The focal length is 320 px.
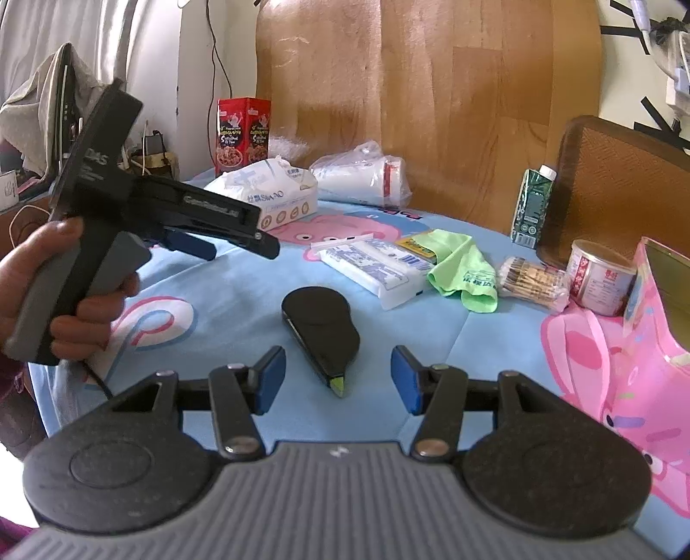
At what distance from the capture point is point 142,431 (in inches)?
2.07

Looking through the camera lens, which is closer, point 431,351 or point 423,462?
point 423,462

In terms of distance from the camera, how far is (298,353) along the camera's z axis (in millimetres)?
201

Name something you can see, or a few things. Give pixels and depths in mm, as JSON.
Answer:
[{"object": "small pack", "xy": [375, 267], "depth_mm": 279}, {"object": "tissue pack", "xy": [276, 194], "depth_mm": 374}, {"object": "black highlighter", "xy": [321, 330], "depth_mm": 204}, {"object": "green cloth", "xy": [462, 267], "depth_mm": 297}]

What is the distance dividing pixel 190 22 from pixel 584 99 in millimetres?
922

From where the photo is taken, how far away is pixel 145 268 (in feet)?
0.944

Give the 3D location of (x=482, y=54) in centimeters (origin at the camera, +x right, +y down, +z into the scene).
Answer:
(24.8, -37.9, 40.9)

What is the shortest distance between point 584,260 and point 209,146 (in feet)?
2.950

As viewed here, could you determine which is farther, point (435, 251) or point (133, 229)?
point (435, 251)

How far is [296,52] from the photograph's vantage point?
605mm

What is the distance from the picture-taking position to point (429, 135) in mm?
535

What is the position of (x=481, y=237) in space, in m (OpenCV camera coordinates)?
(0.213, -0.059, 0.435)

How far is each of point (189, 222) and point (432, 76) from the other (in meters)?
0.517

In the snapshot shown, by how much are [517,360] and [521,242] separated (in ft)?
1.037

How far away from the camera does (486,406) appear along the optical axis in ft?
0.272

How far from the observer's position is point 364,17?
19.37 inches

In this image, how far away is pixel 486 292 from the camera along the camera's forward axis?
0.812 feet

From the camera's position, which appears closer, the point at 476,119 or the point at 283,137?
the point at 476,119
